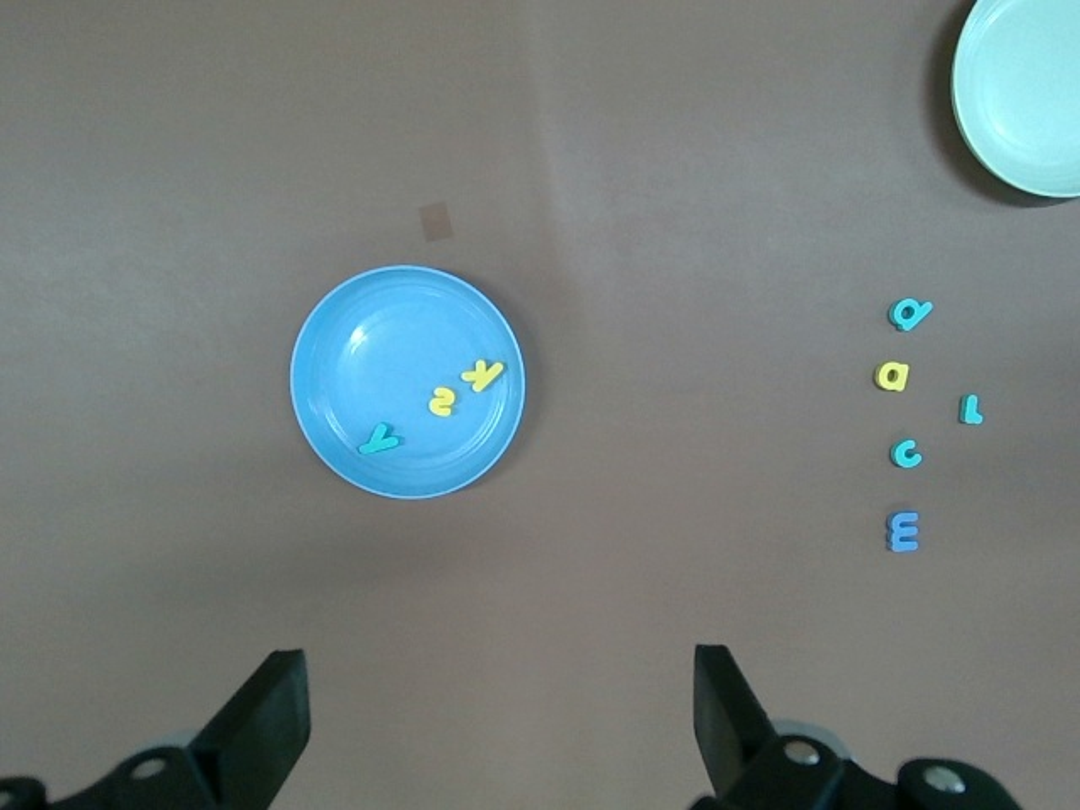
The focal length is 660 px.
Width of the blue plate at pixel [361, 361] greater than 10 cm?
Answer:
Yes.
